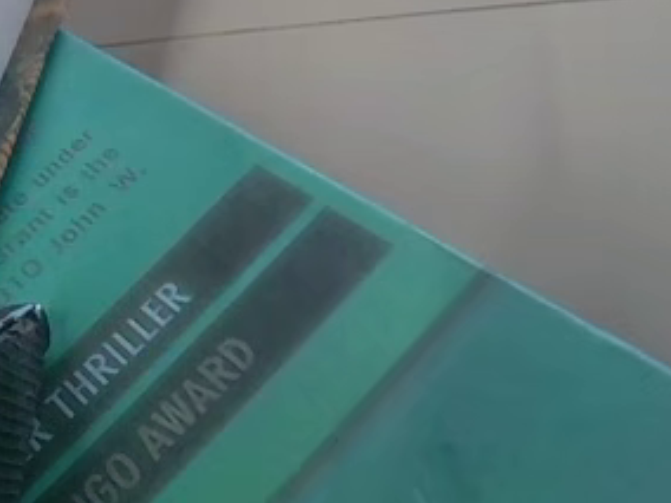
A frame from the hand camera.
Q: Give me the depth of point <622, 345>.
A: 8.3 centimetres.
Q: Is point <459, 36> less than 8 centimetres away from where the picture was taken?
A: No.
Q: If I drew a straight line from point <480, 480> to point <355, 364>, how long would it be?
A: 1.7 centimetres.
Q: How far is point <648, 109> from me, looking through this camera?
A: 12.9 centimetres.
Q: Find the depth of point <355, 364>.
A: 9.0 centimetres.
